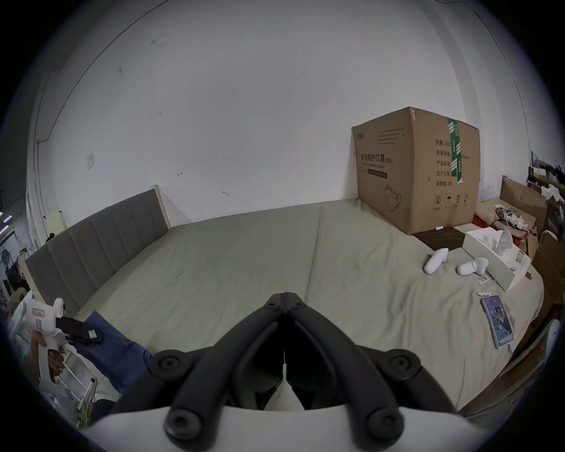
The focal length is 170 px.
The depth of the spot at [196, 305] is 39.8 centimeters.
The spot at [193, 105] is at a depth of 87.1 centimeters.
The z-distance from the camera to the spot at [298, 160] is 103.6 centimeters.
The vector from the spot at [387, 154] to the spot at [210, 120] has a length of 108.7 centimeters.
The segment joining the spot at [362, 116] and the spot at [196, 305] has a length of 133.8 centimeters.
